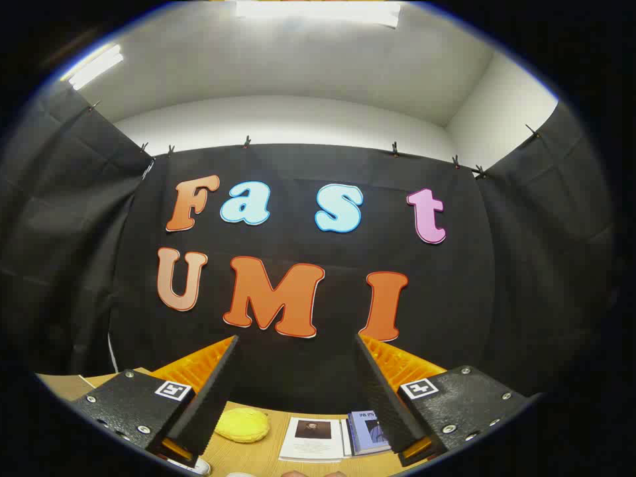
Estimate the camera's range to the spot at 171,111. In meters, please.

2.124 m

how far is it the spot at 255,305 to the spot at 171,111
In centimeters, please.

339.0 cm

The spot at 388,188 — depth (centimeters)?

106.2 cm

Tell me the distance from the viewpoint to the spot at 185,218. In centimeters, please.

101.0 cm

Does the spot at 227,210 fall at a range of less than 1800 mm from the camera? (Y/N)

Y

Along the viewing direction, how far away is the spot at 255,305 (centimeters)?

80.9 cm

